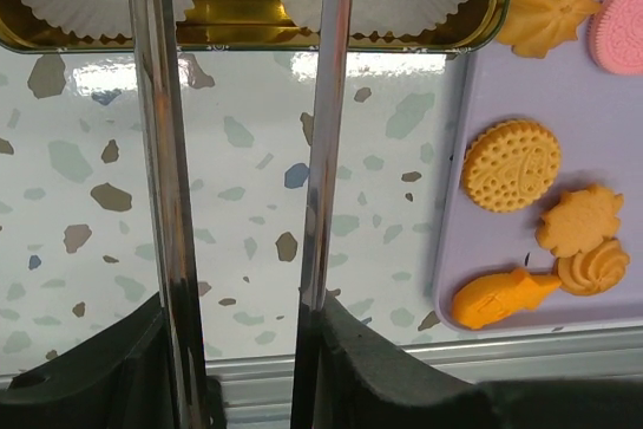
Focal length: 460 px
Q1. Gust hitting the round orange cookie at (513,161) on its centre-facing side: would it move right or left in the photo?
A1. right

Q2. The round orange cookie lands on which side, left or right, if the image is flipped side-to-side?
A2. left

Q3. Swinging the camera left or right would put the purple tray at (591,108) farther from the centre of view. Which is it?
A3. left

